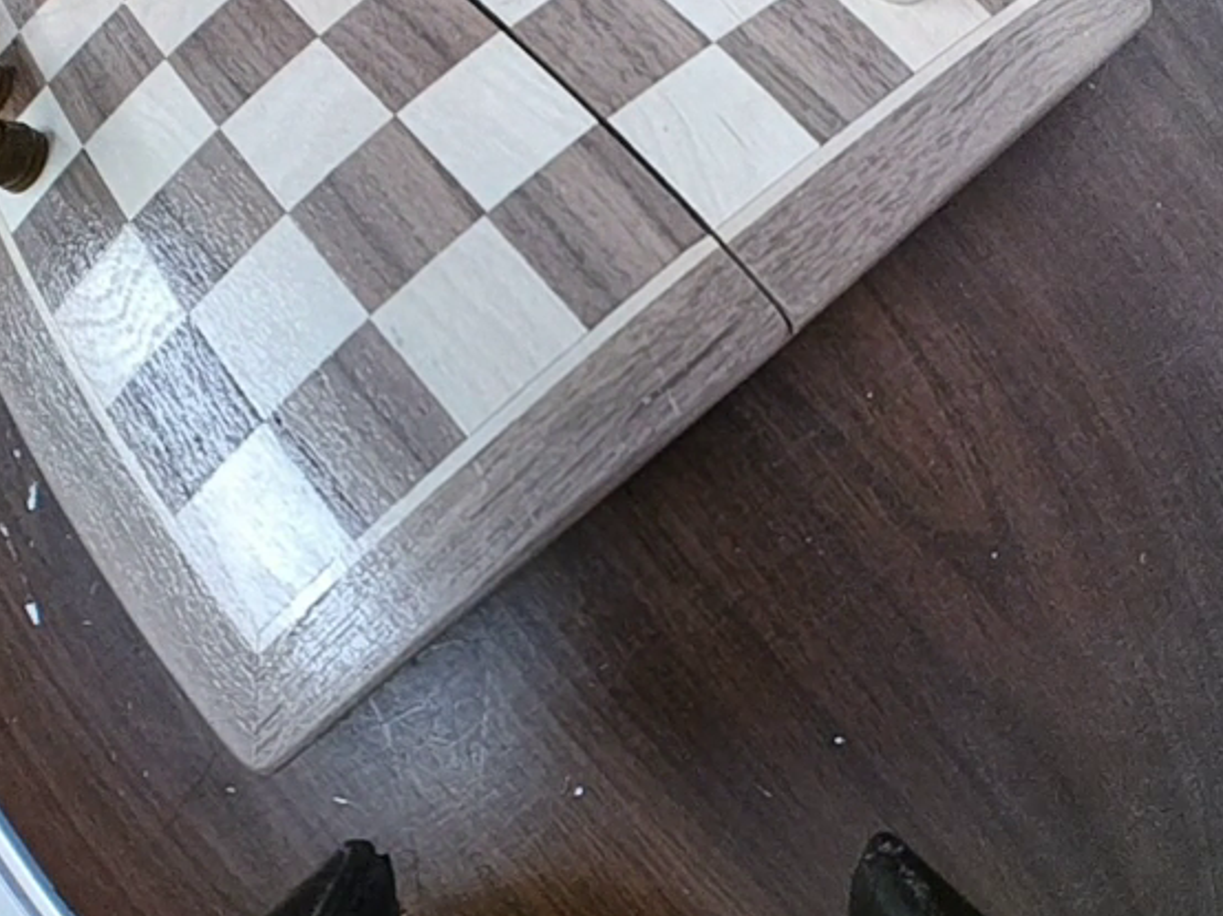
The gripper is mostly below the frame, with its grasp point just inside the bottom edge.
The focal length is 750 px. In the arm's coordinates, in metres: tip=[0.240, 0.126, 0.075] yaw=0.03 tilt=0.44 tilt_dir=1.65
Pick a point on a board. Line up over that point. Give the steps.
Board: at (387, 248)
Spot straight below the gripper: (625, 735)
Error right in the image ~ -0.043 m
Error up in the image ~ 0.102 m
Image right, in the arm's axes = (cos(yaw), sin(yaw)) = (cos(0.03), sin(0.03)) = (1.000, 0.030)
Image up, in the arm's axes = (-sin(yaw), cos(yaw)) = (-0.030, 1.000)
Move = error right * image right + error up * image up = -0.043 * (1.000, 0.030) + 0.102 * (-0.030, 1.000) = (-0.046, 0.101) m
Target = tip + move = (0.240, 0.126) + (-0.046, 0.101) = (0.194, 0.227) m
Length of the move = sqrt((-0.046)**2 + 0.101**2) = 0.111 m
Lined up to begin with (within 0.02 m)? 0.111 >= 0.02, so no
